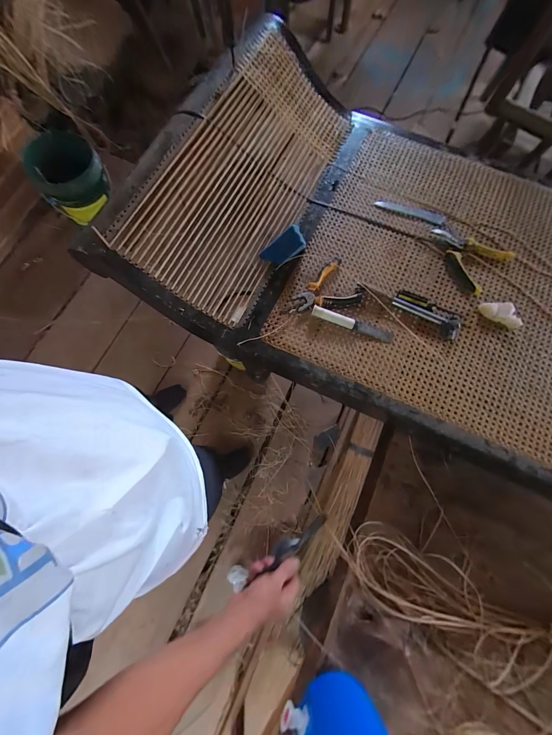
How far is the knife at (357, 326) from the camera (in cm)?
62.7
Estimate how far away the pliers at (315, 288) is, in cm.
65.5
